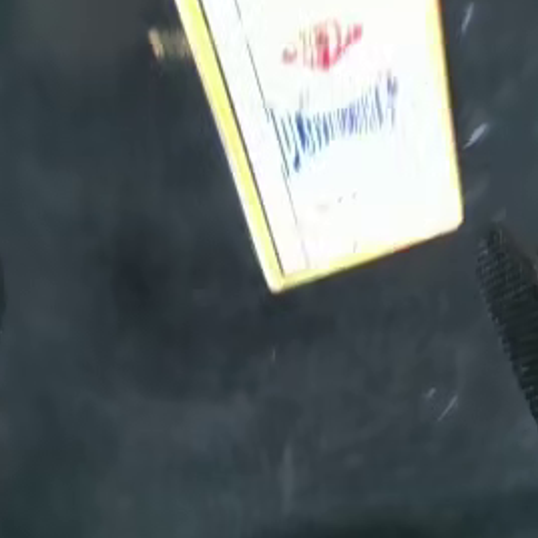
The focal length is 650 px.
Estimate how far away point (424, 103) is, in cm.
17.1
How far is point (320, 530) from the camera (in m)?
0.276
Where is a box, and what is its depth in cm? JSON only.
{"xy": [332, 87], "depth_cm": 16.6}
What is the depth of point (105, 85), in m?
0.175
